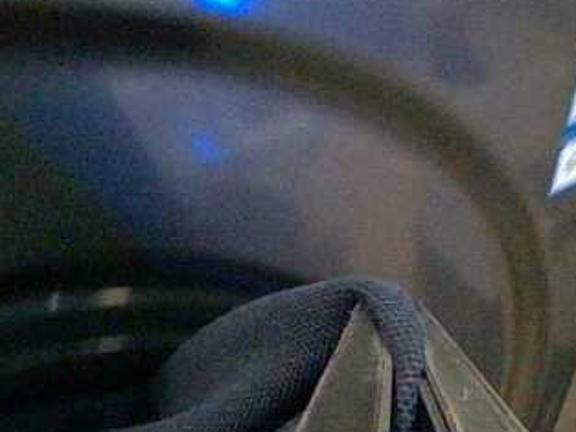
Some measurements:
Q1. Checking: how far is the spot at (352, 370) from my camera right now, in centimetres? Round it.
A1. 8cm

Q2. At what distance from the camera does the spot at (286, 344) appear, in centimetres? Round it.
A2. 10cm

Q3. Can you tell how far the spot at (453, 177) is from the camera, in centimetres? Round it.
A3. 23cm

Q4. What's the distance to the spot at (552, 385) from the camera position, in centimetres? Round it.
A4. 36cm

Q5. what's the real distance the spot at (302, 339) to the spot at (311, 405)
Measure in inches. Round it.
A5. 1in

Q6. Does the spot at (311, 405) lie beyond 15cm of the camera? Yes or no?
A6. no

